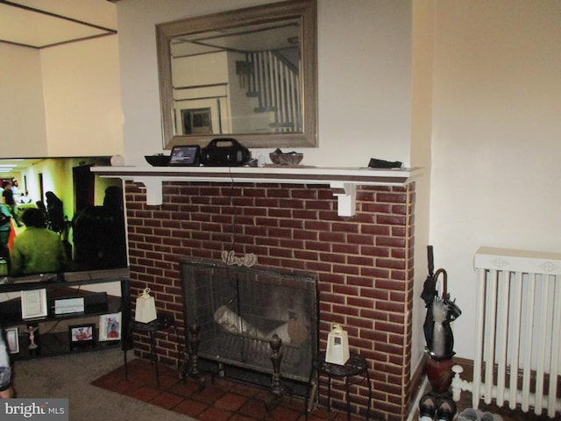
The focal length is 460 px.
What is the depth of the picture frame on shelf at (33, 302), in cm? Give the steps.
Endpoints: (34, 289), (33, 319)
Physical span ≈ 20.3 cm
Span in pixels = √((34 - 33)² + (319 - 289)²) = 30 px
Depth = focal length × physical span / span in pixels = 460 × 20.3 / 30 = 311.3 cm
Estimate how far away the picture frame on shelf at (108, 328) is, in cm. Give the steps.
Endpoints: (110, 313), (110, 341)
Physical span ≈ 19.2 cm
Span in pixels = 341 - 313 = 28 px
Depth = focal length × physical span / span in pixels = 460 × 19.2 / 28 = 315.4 cm
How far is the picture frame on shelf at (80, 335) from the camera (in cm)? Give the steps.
Endpoints: (68, 337), (95, 337)
Physical span ≈ 18.8 cm
Span in pixels = 95 - 68 = 27 px
Depth = focal length × physical span / span in pixels = 460 × 18.8 / 27 = 320.3 cm
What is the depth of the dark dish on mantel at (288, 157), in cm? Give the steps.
Endpoints: (269, 155), (301, 161)
Physical span ≈ 16.2 cm
Span in pixels = √((301 - 269)² + (161 - 155)²) = 33 px
Depth = focal length × physical span / span in pixels = 460 × 16.2 / 33 = 225.8 cm
